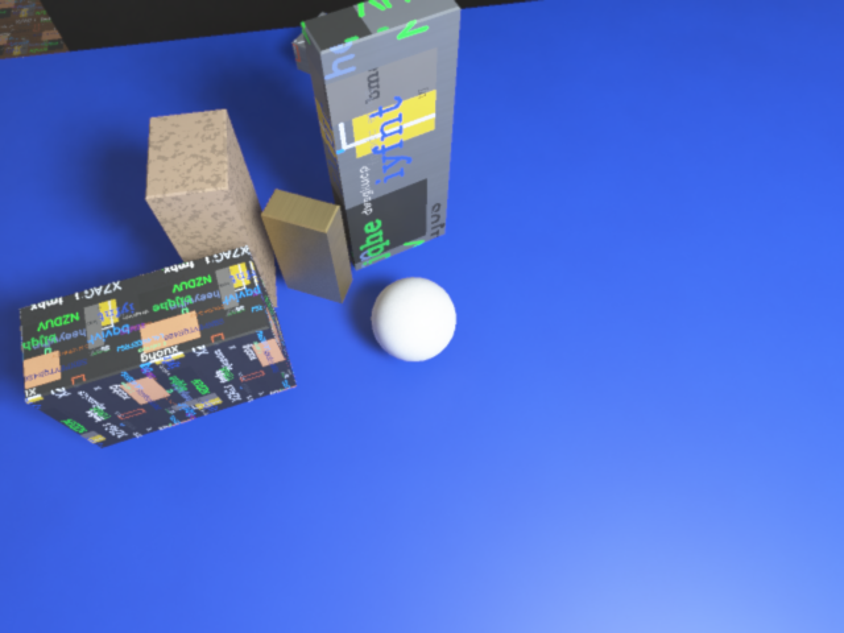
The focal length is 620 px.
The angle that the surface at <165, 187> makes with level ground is 2 deg.
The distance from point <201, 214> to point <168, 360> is 0.06 m.
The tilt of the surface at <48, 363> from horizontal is 0 deg.
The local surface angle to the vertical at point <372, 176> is 0 deg.
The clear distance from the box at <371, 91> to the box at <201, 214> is 0.04 m.
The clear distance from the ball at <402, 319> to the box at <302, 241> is 0.02 m.
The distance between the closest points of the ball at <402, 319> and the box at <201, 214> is 0.06 m.
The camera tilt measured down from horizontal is 62 deg.
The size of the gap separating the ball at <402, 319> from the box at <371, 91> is 0.03 m.
